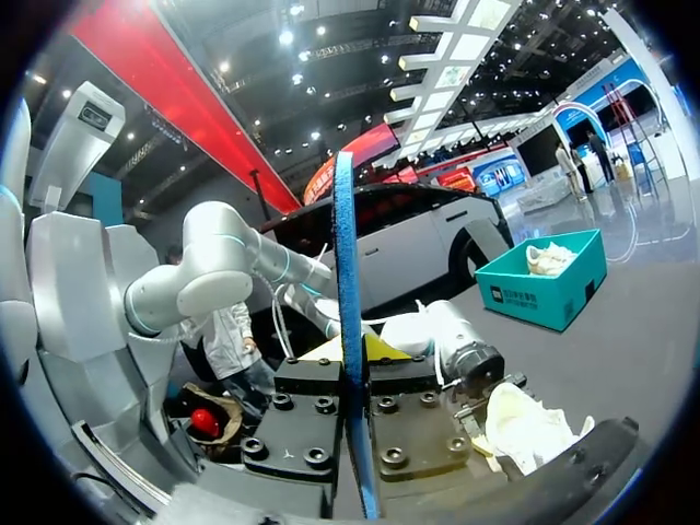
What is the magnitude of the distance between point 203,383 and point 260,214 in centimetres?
466.8

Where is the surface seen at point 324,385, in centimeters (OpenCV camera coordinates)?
(-1.1, 4.9, 7.5)

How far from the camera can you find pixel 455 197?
8.903 ft

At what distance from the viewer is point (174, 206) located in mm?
5224

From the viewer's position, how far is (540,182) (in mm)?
4762

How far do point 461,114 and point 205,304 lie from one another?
882.4cm

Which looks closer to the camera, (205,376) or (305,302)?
(305,302)

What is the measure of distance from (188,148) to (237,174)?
1680 millimetres

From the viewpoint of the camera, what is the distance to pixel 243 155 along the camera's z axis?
17.474ft

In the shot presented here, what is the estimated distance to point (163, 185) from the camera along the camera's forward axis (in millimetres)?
4844

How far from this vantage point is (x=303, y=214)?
2739 mm

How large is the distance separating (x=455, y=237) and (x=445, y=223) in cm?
22.3

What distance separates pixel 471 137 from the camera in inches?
269.09

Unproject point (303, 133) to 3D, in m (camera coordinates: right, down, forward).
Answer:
(-1.455, -3.323, 5.842)

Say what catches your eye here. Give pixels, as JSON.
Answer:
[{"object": "insole", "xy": [348, 252]}, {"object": "shoe", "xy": [525, 420]}]

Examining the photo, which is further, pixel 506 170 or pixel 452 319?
pixel 506 170

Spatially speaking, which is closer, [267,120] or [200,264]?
[200,264]

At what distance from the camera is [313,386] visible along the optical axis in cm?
7.5
